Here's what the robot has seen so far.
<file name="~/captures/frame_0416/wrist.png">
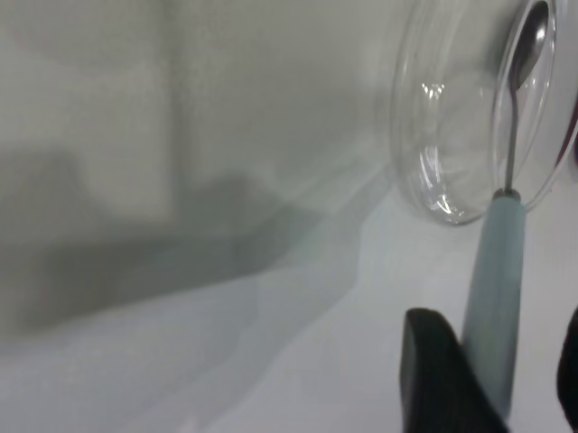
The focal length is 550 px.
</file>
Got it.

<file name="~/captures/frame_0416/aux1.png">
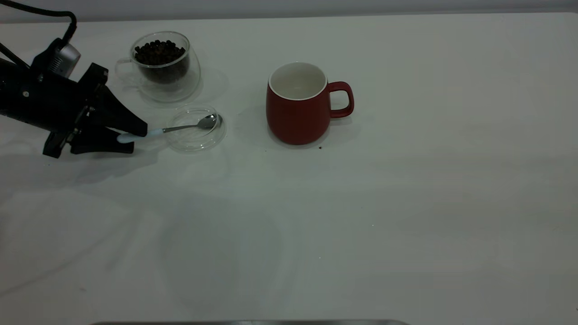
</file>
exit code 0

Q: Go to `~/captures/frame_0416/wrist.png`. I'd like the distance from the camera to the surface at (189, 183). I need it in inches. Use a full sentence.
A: From the lens, the surface at (189, 183) is about 4.4 inches away.
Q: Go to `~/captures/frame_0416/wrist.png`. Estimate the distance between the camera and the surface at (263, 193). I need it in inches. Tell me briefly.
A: The surface at (263, 193) is at a depth of 5.0 inches.
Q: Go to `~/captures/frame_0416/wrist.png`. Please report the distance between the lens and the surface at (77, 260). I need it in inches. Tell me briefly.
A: The scene depth at the surface at (77, 260) is 3.9 inches.
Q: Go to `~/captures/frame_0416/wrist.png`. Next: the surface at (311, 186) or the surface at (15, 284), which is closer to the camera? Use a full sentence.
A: From the camera's viewpoint, the closer of the surface at (311, 186) and the surface at (15, 284) is the surface at (15, 284).
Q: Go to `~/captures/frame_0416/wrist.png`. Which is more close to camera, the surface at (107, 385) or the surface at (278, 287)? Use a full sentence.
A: Of the surface at (107, 385) and the surface at (278, 287), the camera is closer to the surface at (107, 385).
